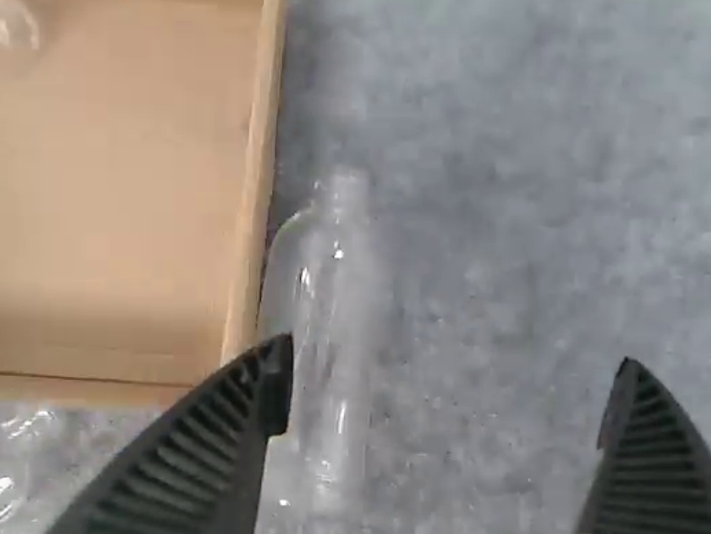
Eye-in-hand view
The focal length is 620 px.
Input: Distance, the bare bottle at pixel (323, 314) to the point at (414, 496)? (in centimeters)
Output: 7.3cm
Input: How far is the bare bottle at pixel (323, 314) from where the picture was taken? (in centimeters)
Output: 23.2cm
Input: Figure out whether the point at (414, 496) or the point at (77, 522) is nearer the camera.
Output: The point at (77, 522)
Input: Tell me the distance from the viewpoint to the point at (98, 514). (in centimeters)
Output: 8.4cm
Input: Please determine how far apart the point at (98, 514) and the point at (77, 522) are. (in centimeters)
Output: 0.3cm
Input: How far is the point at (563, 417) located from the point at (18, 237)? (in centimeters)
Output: 23.0cm
